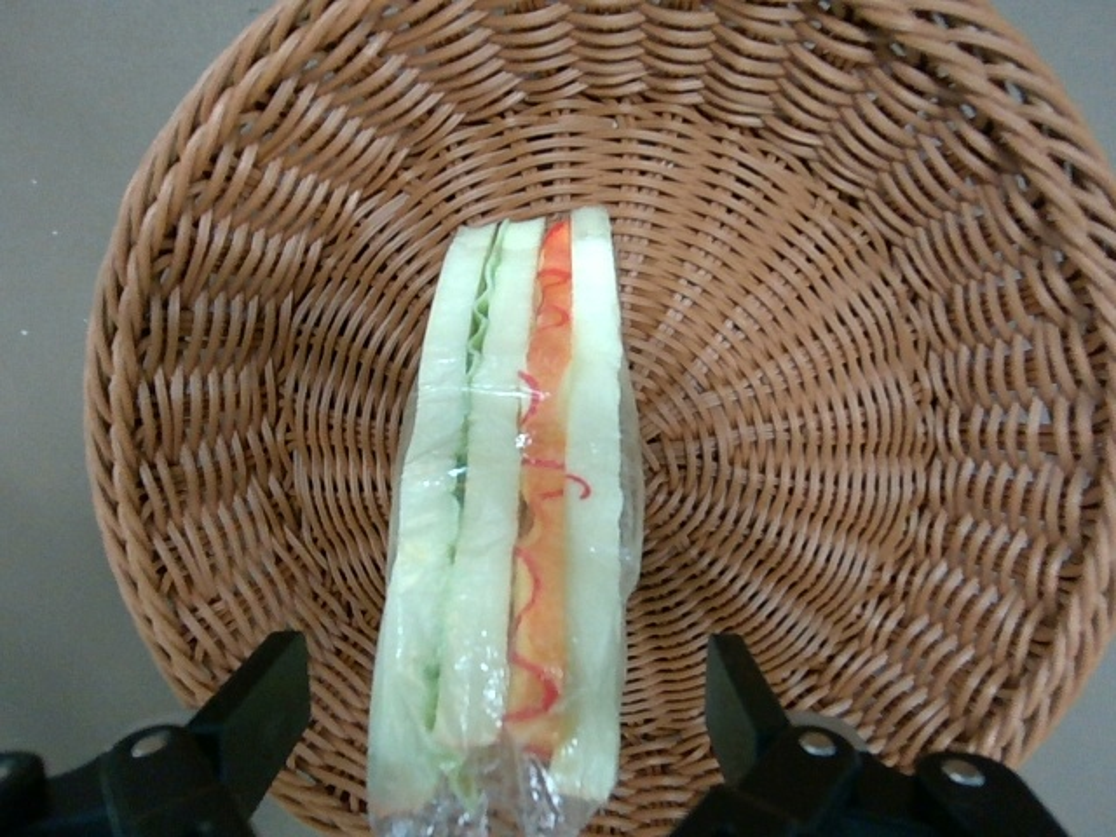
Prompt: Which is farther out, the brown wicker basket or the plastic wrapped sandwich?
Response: the brown wicker basket

